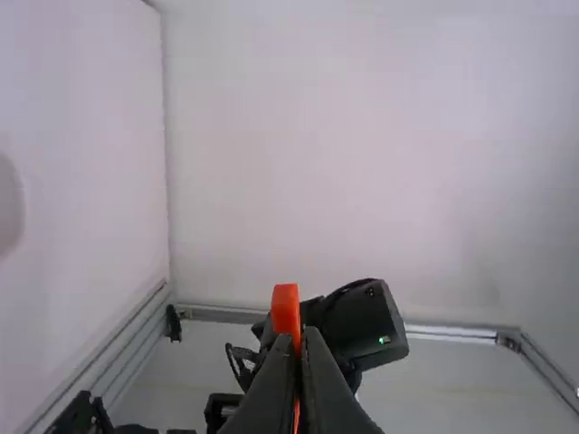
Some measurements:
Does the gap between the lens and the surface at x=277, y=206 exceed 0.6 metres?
Yes.
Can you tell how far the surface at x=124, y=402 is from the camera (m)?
Around 0.779 metres.
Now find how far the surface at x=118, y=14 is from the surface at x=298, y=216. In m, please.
Around 0.591 metres.
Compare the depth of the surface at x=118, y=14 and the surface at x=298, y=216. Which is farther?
The surface at x=298, y=216.
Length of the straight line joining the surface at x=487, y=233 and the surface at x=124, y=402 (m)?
Around 0.983 metres.
